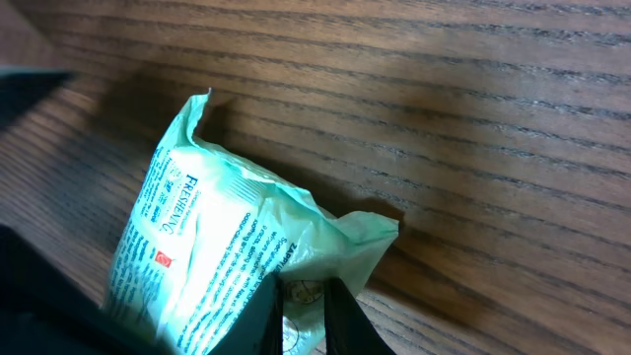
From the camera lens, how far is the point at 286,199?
9.2 cm

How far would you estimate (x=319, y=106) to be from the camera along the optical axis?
10.4cm

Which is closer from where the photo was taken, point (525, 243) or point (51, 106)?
point (525, 243)

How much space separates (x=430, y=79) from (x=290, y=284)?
72 millimetres

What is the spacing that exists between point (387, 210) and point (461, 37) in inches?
2.10

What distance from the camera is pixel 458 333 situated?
9.6cm

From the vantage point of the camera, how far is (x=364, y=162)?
0.331 feet

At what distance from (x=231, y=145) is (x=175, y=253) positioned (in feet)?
0.137

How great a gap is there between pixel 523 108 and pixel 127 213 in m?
0.152

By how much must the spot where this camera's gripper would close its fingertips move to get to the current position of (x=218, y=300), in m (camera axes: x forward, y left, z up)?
(0.004, 0.029, -0.003)

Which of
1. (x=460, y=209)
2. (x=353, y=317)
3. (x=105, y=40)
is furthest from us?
(x=105, y=40)

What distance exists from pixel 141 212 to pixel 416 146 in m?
0.091

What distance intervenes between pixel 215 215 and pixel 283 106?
0.139 ft

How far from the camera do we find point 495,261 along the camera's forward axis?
9.1cm

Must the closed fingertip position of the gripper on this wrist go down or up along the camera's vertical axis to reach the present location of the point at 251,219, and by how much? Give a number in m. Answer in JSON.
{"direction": "up", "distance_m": 0.023}

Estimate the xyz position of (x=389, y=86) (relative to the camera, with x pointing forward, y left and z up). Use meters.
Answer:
(0.096, -0.023, 0.027)

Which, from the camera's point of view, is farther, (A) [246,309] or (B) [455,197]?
(B) [455,197]

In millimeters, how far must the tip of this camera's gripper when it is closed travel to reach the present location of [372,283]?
22

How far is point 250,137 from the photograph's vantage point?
11.4cm

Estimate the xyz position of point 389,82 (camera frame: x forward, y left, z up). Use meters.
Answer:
(0.096, -0.023, 0.028)

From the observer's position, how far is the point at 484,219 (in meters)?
0.091

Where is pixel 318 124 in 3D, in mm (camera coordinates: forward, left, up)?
(105, -2, 17)

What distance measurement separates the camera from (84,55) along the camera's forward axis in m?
0.139

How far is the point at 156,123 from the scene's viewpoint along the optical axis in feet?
0.422

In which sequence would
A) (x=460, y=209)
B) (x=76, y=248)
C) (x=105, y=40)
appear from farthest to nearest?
(x=76, y=248), (x=105, y=40), (x=460, y=209)

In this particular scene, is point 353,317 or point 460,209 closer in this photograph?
point 353,317

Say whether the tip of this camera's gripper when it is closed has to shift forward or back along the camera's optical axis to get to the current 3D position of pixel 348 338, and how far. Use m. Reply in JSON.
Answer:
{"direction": "back", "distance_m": 0.034}
